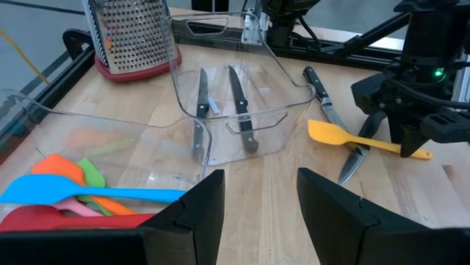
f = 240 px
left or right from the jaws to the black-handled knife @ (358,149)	Right
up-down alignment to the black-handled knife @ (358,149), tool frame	3.6 inches down
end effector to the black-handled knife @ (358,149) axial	9.6 inches
